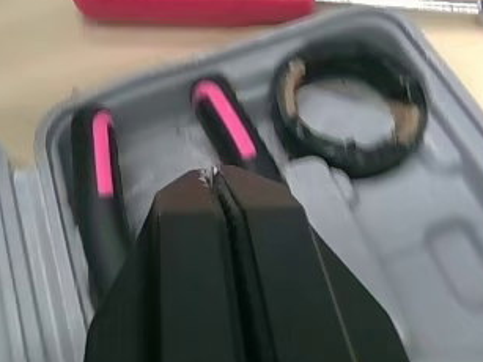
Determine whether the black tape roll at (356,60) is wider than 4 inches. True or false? false
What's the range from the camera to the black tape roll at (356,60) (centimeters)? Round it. 19 centimeters
